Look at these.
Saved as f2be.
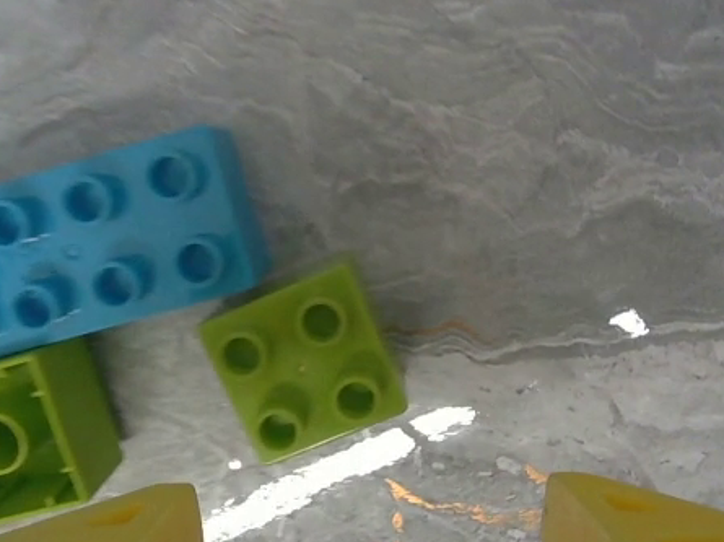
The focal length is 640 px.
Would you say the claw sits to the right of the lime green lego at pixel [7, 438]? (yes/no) Yes.
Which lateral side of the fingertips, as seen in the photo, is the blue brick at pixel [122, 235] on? Left.
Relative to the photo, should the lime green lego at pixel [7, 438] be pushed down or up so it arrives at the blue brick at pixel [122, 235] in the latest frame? Up.
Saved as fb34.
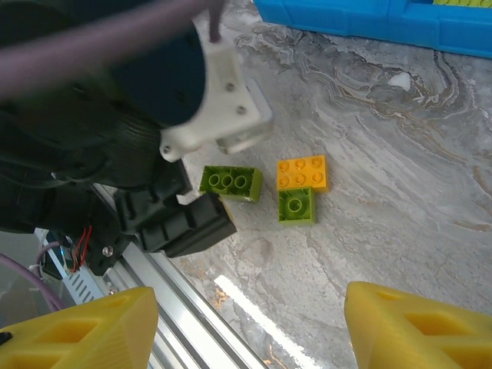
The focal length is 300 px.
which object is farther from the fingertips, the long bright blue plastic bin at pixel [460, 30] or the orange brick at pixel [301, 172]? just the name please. The long bright blue plastic bin.
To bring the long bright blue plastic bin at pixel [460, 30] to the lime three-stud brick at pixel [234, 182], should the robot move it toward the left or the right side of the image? Left.
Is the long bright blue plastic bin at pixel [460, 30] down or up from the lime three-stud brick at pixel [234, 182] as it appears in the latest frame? Up.
